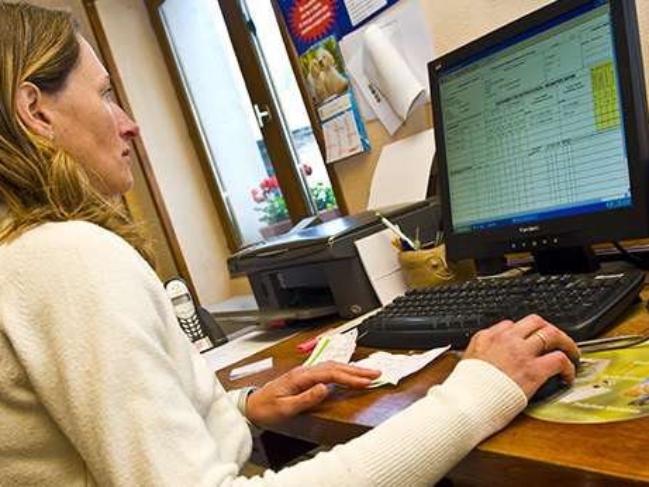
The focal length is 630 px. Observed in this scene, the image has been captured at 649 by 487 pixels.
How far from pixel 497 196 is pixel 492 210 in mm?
27

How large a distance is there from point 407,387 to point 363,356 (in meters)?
0.19

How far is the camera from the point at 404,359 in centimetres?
86

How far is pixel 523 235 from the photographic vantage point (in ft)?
3.34

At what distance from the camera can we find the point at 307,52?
5.90 feet

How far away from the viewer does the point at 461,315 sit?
86 cm

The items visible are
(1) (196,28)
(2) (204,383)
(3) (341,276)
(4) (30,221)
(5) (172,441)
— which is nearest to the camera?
(5) (172,441)

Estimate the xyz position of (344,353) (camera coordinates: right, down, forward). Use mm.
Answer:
(31, 173, 986)

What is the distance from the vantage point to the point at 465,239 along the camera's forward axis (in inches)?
44.6

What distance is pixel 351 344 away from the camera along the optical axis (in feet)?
3.37

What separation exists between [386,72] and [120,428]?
1142 mm

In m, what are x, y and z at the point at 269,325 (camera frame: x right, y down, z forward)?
(-0.13, 0.20, 1.51)

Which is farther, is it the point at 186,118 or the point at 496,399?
the point at 186,118

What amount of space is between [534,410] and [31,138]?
0.64m

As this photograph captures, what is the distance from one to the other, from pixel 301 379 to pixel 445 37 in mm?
835

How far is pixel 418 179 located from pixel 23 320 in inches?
41.0

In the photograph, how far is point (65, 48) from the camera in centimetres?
80

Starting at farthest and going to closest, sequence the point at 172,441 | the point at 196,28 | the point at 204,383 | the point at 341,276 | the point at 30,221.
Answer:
the point at 196,28
the point at 341,276
the point at 204,383
the point at 30,221
the point at 172,441

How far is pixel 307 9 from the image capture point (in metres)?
1.76

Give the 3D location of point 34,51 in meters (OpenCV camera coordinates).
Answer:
(-0.36, -0.24, 0.77)

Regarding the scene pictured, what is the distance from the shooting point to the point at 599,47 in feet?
2.92

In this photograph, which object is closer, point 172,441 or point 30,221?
point 172,441
